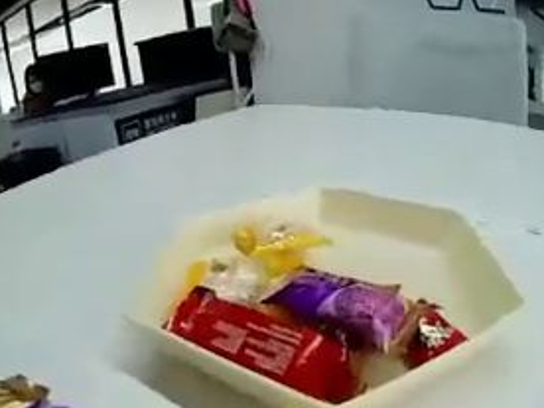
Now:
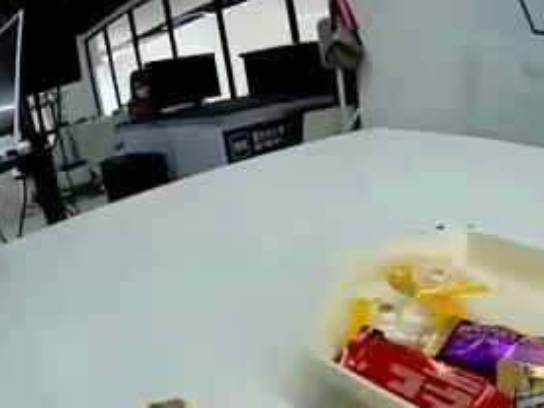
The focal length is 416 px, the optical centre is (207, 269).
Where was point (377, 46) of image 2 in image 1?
[270, 27]
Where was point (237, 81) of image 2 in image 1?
[132, 70]
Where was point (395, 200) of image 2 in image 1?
[263, 169]
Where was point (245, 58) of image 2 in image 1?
[140, 46]
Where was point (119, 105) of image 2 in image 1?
[16, 102]
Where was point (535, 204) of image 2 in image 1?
[412, 163]
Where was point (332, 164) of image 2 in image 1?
[213, 141]
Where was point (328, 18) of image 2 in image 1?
[221, 2]
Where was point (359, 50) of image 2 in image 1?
[252, 32]
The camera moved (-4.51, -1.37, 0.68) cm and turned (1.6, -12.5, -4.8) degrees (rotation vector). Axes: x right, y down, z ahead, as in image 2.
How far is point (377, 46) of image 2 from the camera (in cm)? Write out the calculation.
In image 1: (270, 27)
Lens distortion: too large to triangulate
Depth ~ 204.6 cm
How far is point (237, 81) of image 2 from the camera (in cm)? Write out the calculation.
In image 1: (132, 70)
Lens distortion: too large to triangulate
Depth ~ 379.1 cm
